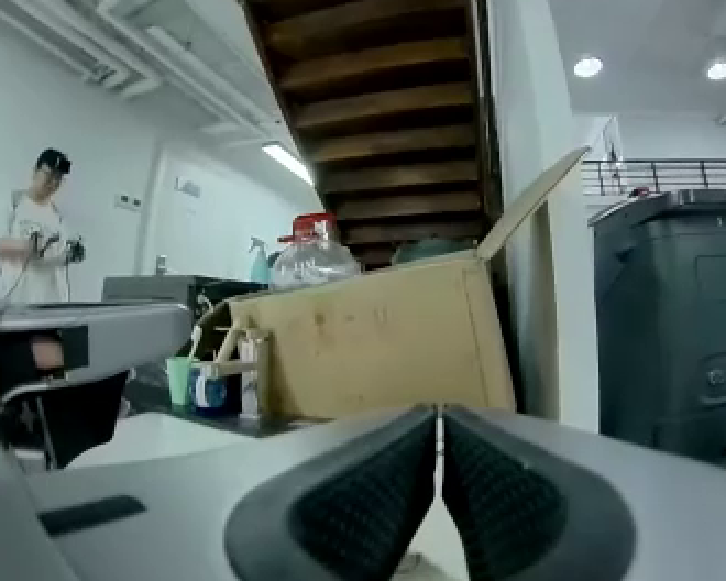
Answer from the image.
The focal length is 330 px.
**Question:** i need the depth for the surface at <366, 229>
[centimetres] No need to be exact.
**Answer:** 283 centimetres

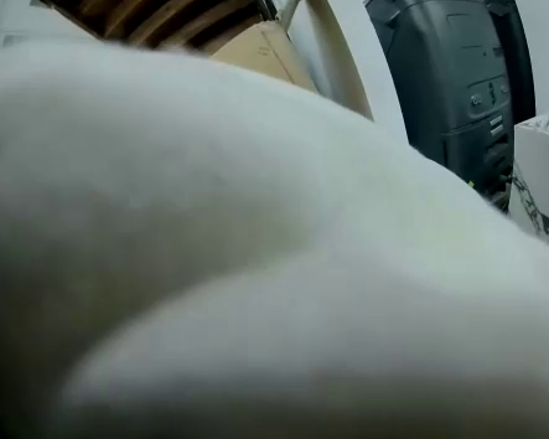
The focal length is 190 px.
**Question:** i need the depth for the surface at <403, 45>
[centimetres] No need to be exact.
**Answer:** 38 centimetres

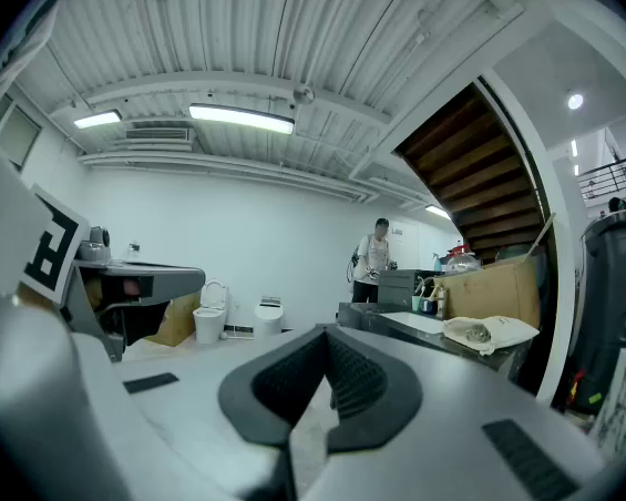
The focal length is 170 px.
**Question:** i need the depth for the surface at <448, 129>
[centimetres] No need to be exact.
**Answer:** 123 centimetres

